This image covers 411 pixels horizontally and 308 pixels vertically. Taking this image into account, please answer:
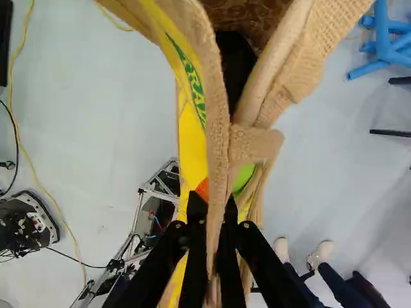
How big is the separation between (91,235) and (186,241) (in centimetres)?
179.7

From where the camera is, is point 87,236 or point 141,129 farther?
point 87,236

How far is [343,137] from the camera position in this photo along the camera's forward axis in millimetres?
1122

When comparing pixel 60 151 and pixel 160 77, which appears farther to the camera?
pixel 60 151

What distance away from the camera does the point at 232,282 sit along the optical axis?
86 millimetres

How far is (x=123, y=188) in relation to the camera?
1.271m

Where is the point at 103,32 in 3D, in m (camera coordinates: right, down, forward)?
(-0.704, -0.831, 0.972)

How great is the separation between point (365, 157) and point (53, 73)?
2372 millimetres

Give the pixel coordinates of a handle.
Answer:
(272, 73)

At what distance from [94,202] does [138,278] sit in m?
1.582

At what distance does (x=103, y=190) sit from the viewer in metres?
1.278

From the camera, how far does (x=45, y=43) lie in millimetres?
983

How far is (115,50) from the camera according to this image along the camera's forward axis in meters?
1.002

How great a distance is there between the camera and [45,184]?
127.3 centimetres

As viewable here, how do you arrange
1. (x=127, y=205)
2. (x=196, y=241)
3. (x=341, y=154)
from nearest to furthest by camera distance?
1. (x=196, y=241)
2. (x=341, y=154)
3. (x=127, y=205)

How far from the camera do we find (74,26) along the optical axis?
95.9 centimetres

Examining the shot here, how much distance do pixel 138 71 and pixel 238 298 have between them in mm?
1275

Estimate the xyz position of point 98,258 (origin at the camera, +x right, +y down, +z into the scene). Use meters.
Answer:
(-1.104, 0.964, 1.480)
